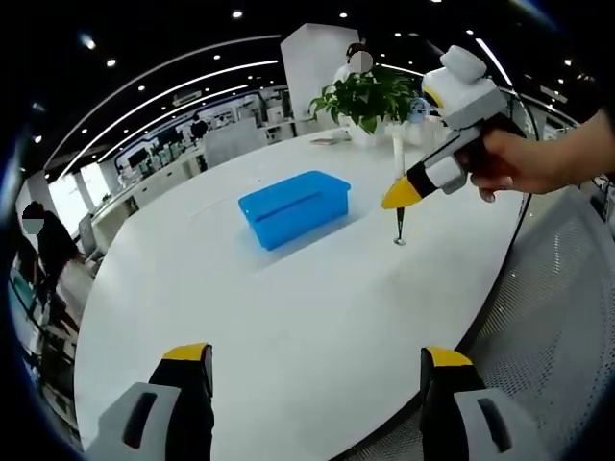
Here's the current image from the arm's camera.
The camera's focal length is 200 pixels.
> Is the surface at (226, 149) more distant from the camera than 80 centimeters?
Yes.
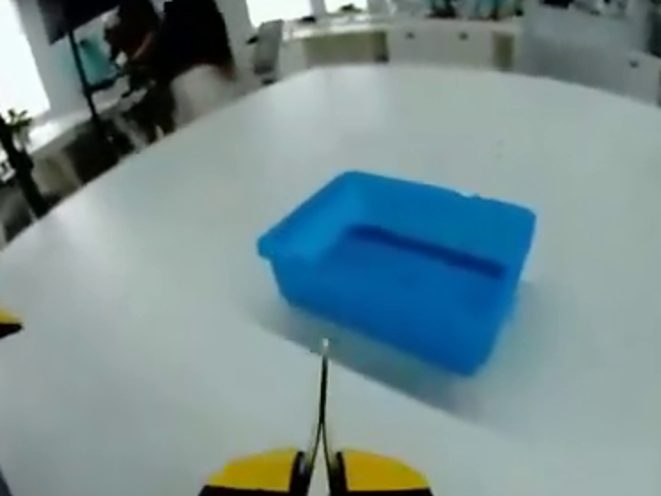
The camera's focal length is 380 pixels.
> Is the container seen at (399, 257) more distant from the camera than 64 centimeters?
No.
